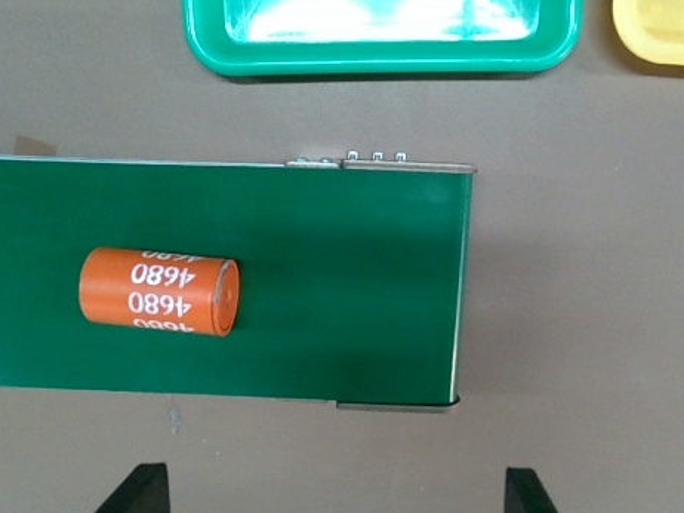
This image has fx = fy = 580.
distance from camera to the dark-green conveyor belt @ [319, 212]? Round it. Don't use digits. Thirty-five centimetres.
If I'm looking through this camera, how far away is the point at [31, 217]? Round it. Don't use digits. Thirty-six centimetres.
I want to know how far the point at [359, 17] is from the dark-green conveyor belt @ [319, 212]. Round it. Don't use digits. Fourteen centimetres.
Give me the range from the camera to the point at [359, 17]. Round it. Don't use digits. Thirty-nine centimetres.
